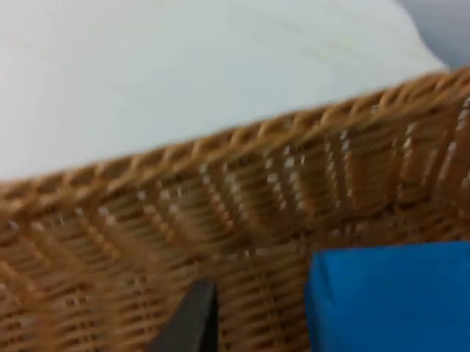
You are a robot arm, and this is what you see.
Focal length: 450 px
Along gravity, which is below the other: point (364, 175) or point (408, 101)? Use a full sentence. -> Of point (364, 175) and point (408, 101), point (364, 175) is lower.
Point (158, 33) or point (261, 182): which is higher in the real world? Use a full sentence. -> The one that's higher is point (261, 182).
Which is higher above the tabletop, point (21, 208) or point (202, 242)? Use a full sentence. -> The one that's higher is point (21, 208).
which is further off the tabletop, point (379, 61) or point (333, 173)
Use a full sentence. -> Of point (379, 61) and point (333, 173), point (333, 173) is higher.
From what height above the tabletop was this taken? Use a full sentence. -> The camera is 0.210 m above the tabletop.
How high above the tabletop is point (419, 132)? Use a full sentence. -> Measured up from the tabletop, point (419, 132) is at 0.049 m.
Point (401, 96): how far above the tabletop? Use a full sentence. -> Point (401, 96) is 0.067 m above the tabletop.
